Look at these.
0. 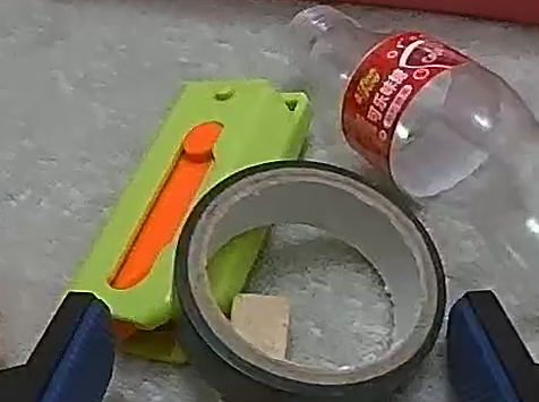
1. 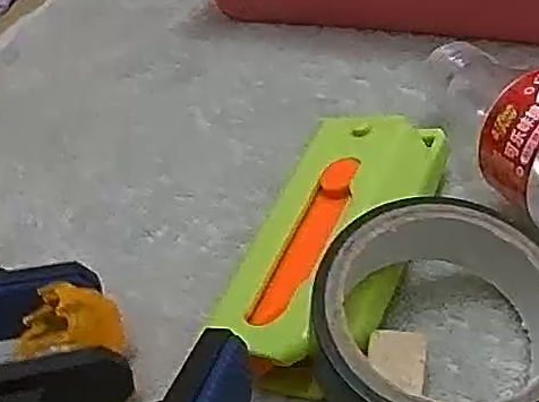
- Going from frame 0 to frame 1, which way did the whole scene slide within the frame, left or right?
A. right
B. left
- A.
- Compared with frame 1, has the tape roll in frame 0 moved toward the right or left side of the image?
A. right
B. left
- B.
